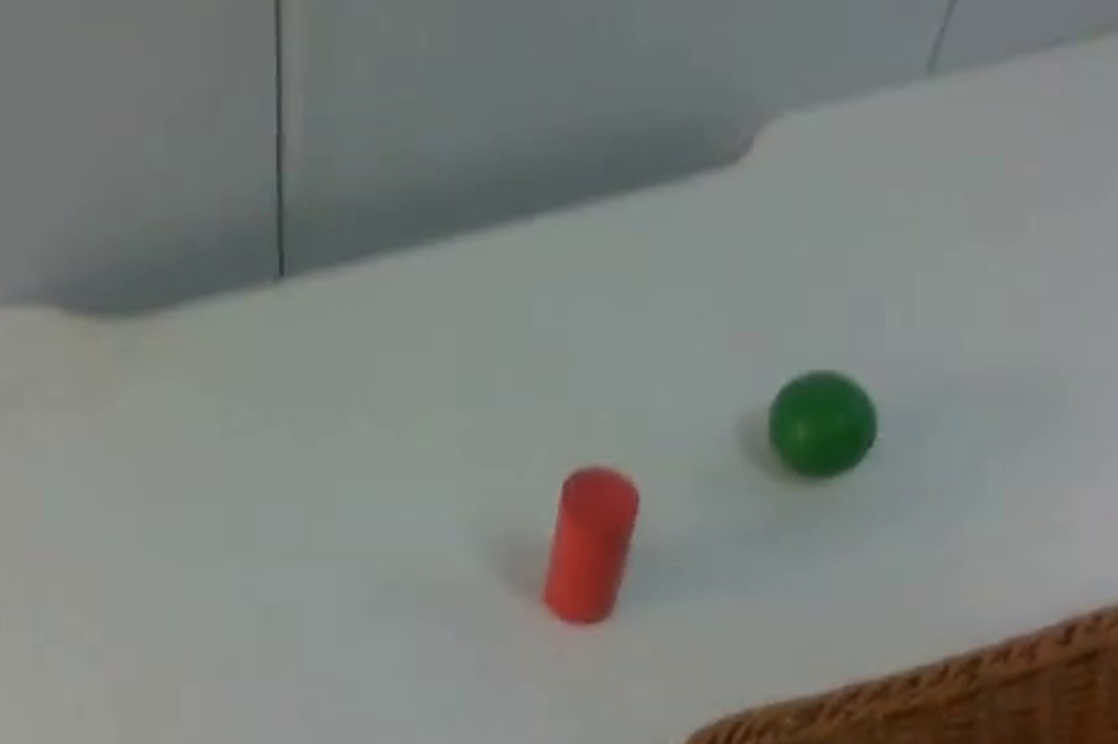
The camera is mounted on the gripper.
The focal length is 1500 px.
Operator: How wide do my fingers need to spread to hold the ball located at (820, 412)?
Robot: 4.4 cm
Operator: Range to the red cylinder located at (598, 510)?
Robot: 56.8 cm
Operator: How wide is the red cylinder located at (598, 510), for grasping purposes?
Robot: 2.9 cm
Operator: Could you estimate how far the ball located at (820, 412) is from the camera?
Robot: 64.1 cm
